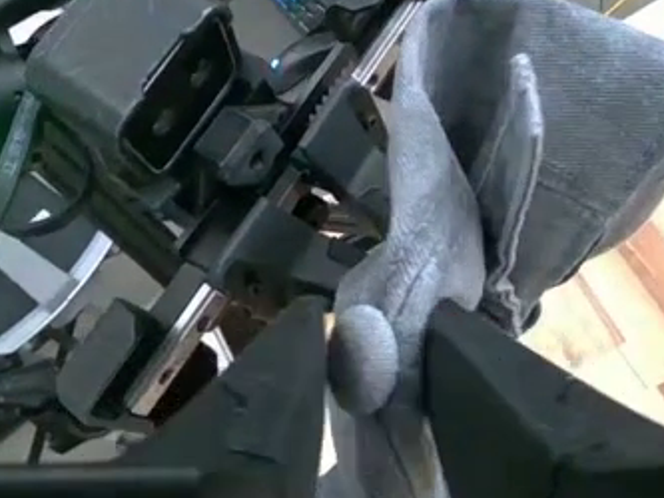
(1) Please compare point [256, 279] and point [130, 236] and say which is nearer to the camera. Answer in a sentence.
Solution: Point [256, 279] is closer.
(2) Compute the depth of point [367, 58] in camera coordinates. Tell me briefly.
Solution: About 224 mm from the camera.
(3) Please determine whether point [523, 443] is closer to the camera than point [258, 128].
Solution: Yes
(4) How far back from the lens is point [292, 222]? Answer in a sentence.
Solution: The depth is 202 mm.
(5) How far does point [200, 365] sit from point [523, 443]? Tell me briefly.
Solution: Estimated: 176 mm.
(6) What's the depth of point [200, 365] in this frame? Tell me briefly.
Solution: Somewhere near 230 mm.
